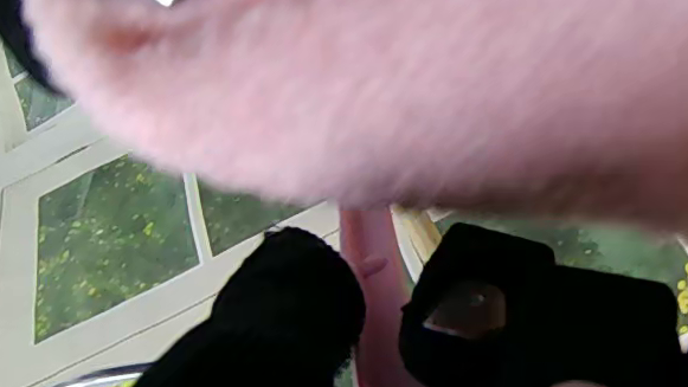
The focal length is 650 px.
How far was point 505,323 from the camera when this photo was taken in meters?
0.081

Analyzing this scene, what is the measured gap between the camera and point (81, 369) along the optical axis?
70.8 cm

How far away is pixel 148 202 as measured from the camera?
2.601ft

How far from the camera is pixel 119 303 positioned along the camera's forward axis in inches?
28.86

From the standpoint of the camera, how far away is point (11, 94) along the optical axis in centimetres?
97.7

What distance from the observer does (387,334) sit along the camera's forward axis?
0.097m

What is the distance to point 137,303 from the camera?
724 millimetres

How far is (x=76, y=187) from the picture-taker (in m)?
0.840
